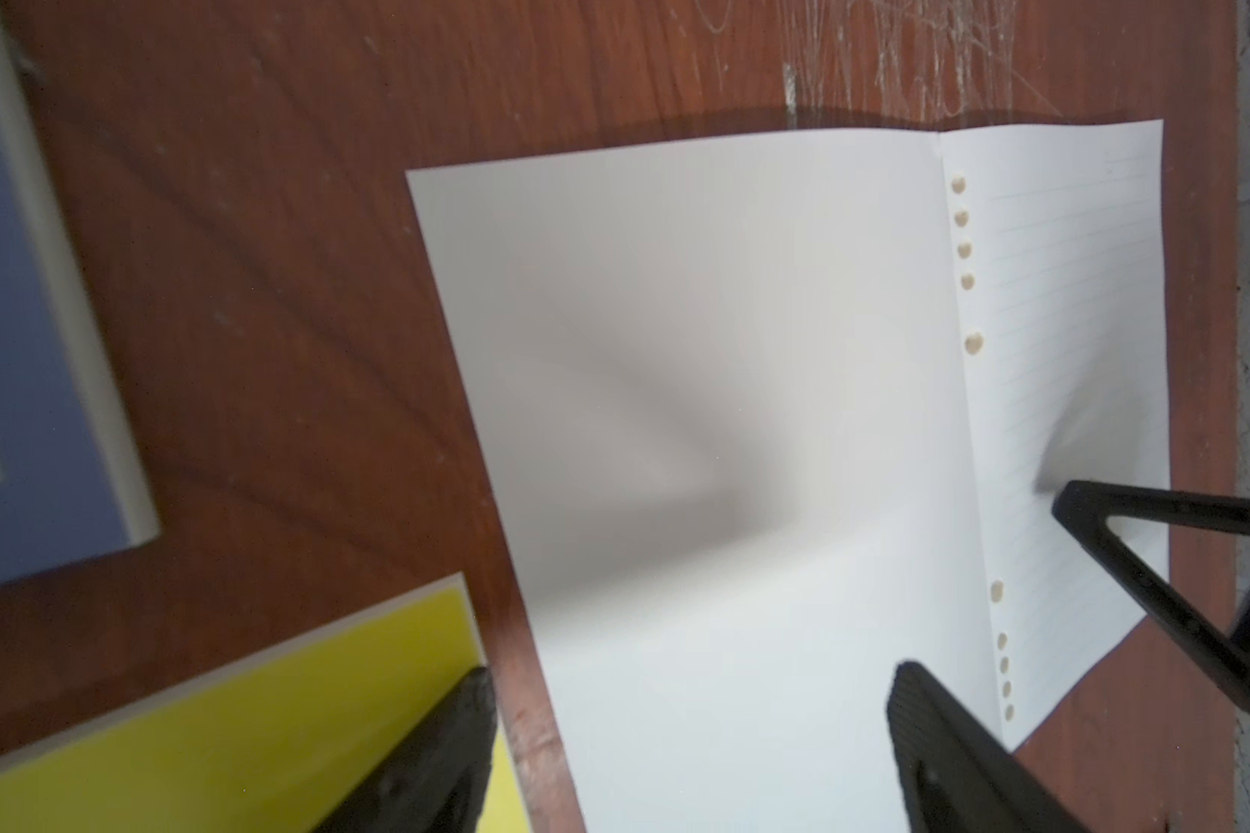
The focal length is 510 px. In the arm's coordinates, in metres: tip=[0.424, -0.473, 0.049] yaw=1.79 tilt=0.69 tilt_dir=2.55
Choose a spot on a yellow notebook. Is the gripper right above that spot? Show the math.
Yellow notebook: pixel (244, 749)
Where the gripper would land: (642, 616)
Offset right in the image ≈ -0.071 m
Offset up in the image ≈ -0.004 m
Image right, in the arm's axes = (cos(yaw), sin(yaw)) = (cos(1.79), sin(1.79)) = (-0.217, 0.976)
Image up, in the arm's axes = (-sin(yaw), cos(yaw)) = (-0.976, -0.217)
Move = offset right * image right + offset up * image up = -0.071 * (-0.217, 0.976) + (-0.004) * (-0.976, -0.217) = (0.019, -0.068) m
Goal = tip + move = (0.424, -0.473) + (0.019, -0.068) = (0.443, -0.541) m
Length of the move = sqrt(0.019^2 + (-0.068)^2) = 0.071 m
Lined up (within 0.02 m)? 0.071 >= 0.02, so no
